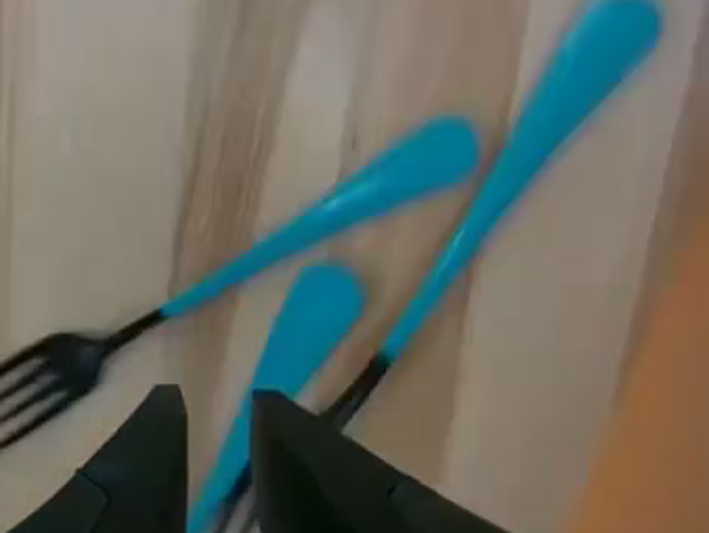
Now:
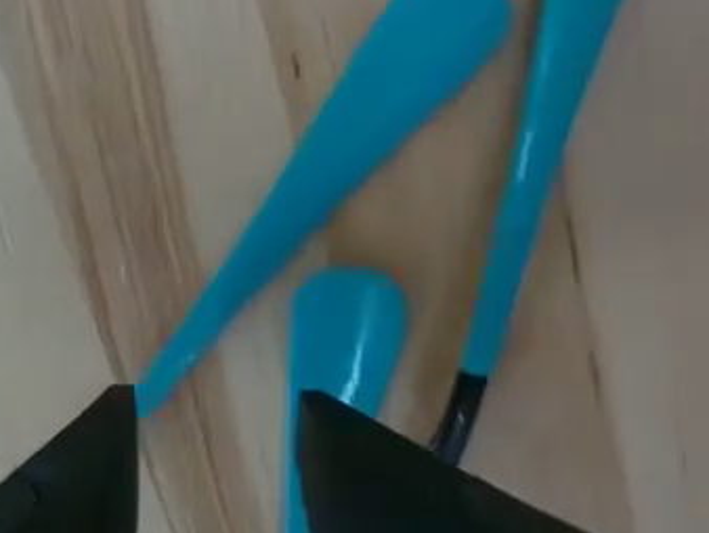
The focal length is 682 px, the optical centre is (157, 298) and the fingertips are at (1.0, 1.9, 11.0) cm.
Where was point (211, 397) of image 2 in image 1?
[224, 313]
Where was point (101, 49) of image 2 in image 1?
[251, 90]
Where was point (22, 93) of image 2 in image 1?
[194, 85]
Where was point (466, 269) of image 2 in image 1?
[403, 295]
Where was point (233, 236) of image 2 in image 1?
[277, 225]
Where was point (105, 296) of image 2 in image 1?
[185, 234]
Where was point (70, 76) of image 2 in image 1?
[227, 93]
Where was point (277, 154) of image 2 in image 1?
[324, 186]
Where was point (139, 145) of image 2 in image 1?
[247, 154]
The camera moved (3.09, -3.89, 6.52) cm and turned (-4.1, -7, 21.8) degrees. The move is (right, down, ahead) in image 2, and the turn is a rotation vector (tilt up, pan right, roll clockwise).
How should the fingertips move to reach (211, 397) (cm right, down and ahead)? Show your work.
Match in image 1: (224, 313)
Lens distortion: small
With the camera's turn undone = (224, 313) rotated by (4.1, 7, -21.8) degrees = (299, 223)
Disparity in y = 223 - 397 = -174 px
Pixels from centre = 223 - 298 = -75 px
Depth = (focal length * move down - pixels from centre * move ahead) / disparity = (682 * (-3.89) - (-75) * 6.52) / (-174) = (-2652.98 - (-489)) / (-174) = -2163.98 / (-174) = 12.4 cm
Right of the camera = (x - centre x) * depth / focal length = (211 - 157) * 12.4 / 682 = 1.0 cm
Down from the camera = (y - centre y) * depth / focal length = (397 - 298) * 12.4 / 682 = 1.8 cm
From the fingertips = (right, down, depth) - fingertips = (1.0, 1.8, 12.4) - (1.0, 1.9, 11.0) = (0.0, -0.1, 1.4) cm
Between the fingers? maybe
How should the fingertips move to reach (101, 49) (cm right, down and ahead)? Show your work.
Match in image 1: (251, 90)
Lens distortion: small
With the camera's turn undone = (251, 90) rotated by (4.1, 7, -21.8) degrees = (241, -5)
Disparity in x = 241 - 101 = 140 px
Pixels from centre = 241 - 157 = 84 px
Depth = (focal length * move right - pixels from centre * move ahead) / disparity = (682 * 3.09 - 84 * 6.52) / 140 = (2107.38 - 547.68) / 140 = 1559.7 / 140 = 11.1 cm
Right of the camera = (x - centre x) * depth / focal length = (101 - 157) * 11.1 / 682 = -0.9 cm
Down from the camera = (y - centre y) * depth / focal length = (49 - 298) * 11.1 / 682 = -4.1 cm
From the fingertips = (right, down, depth) - fingertips = (-0.9, -4.1, 11.1) - (1.0, 1.9, 11.0) = (-1.9, -6.0, 0.1) cm
Between the fingers? no
